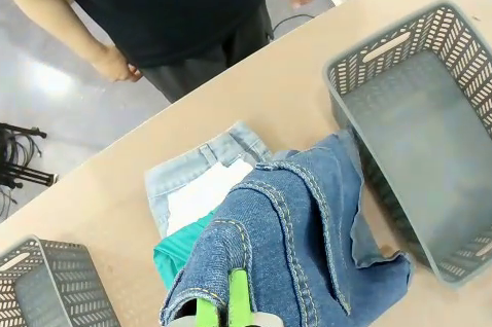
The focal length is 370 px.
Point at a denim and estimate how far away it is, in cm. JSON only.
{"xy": [239, 143], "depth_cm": 53.0}
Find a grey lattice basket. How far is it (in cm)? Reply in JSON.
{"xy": [46, 323], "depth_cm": 60.9}
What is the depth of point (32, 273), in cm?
63.1
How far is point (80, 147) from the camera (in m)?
1.74
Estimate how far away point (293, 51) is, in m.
0.56
